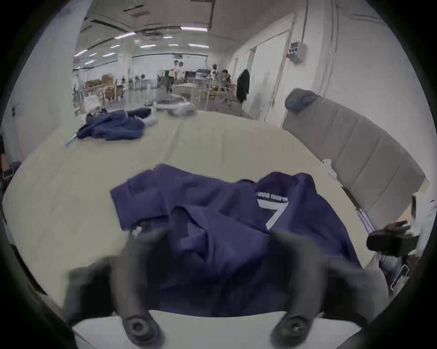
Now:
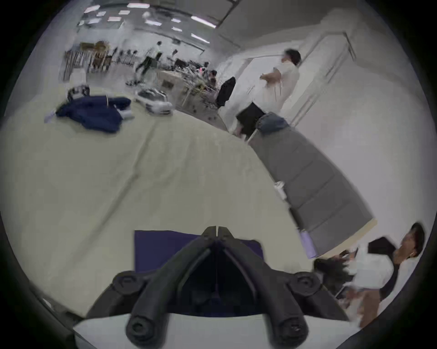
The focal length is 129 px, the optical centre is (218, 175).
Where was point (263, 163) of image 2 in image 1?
[303, 144]
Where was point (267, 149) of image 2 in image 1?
[303, 128]
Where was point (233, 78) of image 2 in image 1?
[246, 70]
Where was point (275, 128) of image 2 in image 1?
[305, 104]
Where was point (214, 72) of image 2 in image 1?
[225, 71]
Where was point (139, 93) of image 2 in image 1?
[158, 102]
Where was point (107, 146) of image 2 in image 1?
[132, 151]
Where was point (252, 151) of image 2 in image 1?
[288, 133]
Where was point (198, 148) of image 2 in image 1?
[232, 137]
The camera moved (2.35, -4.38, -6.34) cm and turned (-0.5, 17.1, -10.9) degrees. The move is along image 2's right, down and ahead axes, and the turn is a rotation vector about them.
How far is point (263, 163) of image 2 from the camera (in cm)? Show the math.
Same point in image 1: (303, 144)
Lens distortion: too large to triangulate
Estimated depth ≈ 100.6 cm
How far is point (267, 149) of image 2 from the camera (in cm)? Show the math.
Same point in image 1: (303, 128)
Lens distortion: too large to triangulate
Estimated depth ≈ 100.4 cm
